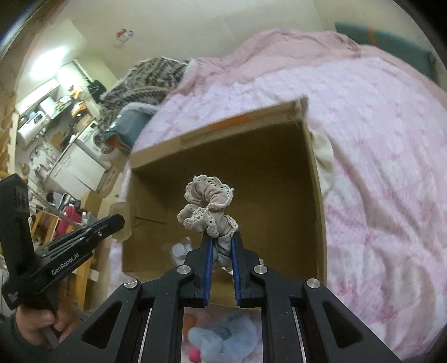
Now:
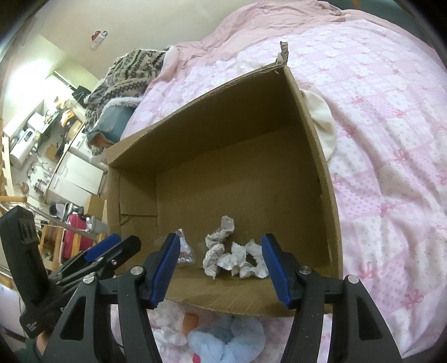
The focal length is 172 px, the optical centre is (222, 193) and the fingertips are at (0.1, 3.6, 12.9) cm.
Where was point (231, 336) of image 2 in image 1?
[229, 333]
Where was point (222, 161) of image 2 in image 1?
[234, 184]
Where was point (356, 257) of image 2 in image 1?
[339, 275]
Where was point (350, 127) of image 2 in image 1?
[348, 167]
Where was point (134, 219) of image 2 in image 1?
[146, 223]
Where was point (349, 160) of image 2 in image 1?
[343, 195]
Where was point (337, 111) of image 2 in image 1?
[339, 151]
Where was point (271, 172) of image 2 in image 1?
[276, 200]
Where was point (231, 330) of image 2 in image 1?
[229, 328]
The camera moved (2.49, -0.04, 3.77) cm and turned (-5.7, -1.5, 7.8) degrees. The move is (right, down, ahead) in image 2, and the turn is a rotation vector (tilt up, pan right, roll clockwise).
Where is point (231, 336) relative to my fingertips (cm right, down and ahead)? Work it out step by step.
Same point in image 1: (229, 333)
Lens distortion: large, but it has little effect on this depth
Without the rotation = (229, 333) rotated by (5.7, 1.5, -7.8) degrees = (249, 305)
Shift in y = 305 - 336 = -31 px
Pixels from centre = 305 - 193 = 112 px
Depth = (focal length × move down - pixels from centre × move ahead) / shift = (172 × (-0.04) - 112 × 3.77) / (-31) = (-6.88 - 422.24) / (-31) = -429.12 / (-31) = 13.8 cm
Right of the camera ≈ 1.0 cm
Down from the camera ≈ 15.4 cm
From the fingertips = (right, down, depth) - fingertips = (1.0, 15.4, 13.8) - (0.1, 3.6, 12.9) = (0.9, 11.8, 0.9) cm
Is that point where the fingertips would close? no
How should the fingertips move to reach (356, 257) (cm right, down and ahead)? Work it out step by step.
Same point in image 1: (339, 275)
Lens distortion: too large to triangulate
Depth ≈ 13.5 cm
Right of the camera ≈ 14.6 cm
Down from the camera ≈ 6.9 cm
From the fingertips = (right, down, depth) - fingertips = (14.6, 6.9, 13.5) - (0.1, 3.6, 12.9) = (14.5, 3.3, 0.6) cm
Is that point where the fingertips would close? no
